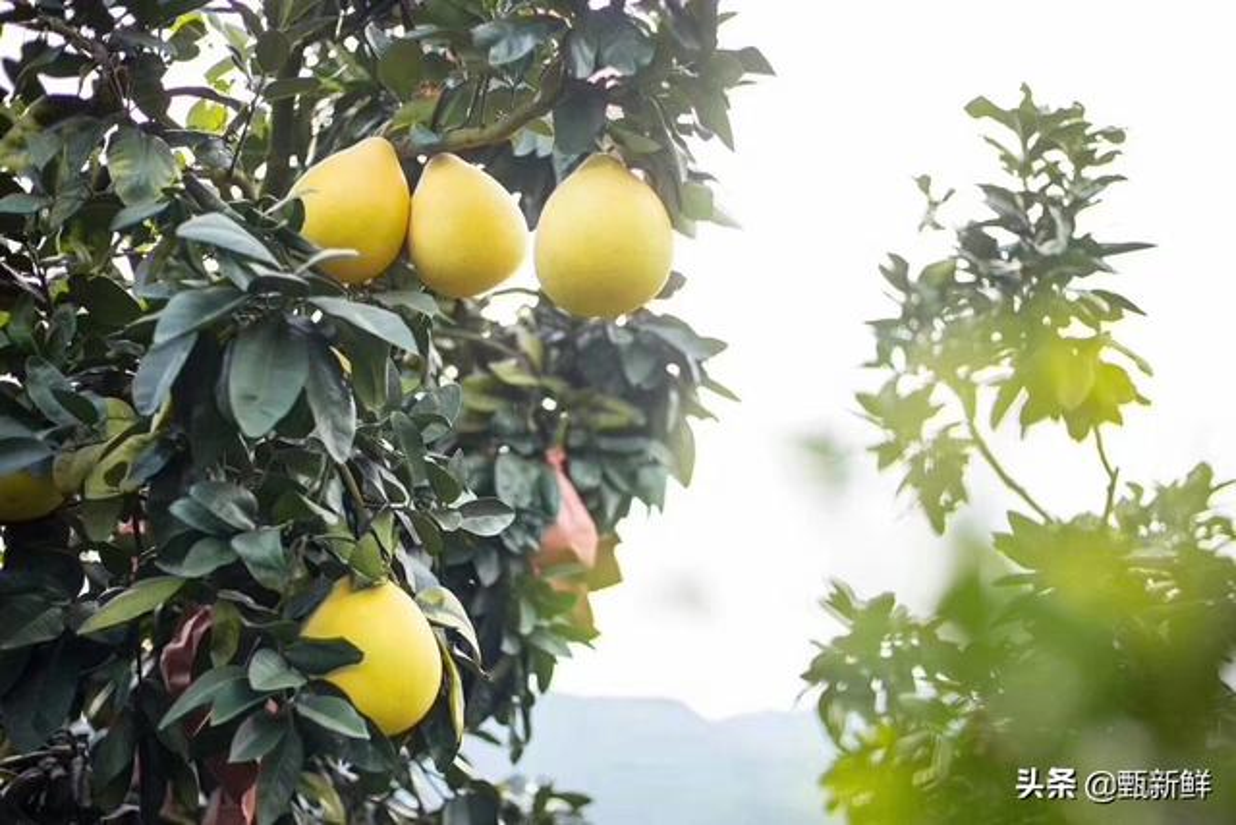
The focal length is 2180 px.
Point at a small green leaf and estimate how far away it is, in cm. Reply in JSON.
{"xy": [265, 375], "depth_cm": 204.5}
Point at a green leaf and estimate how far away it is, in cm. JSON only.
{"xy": [331, 404], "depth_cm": 208.2}
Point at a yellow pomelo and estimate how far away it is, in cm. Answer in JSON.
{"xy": [603, 242], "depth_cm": 229.5}
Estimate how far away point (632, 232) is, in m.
2.30
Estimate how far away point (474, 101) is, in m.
2.38
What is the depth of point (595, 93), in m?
2.25
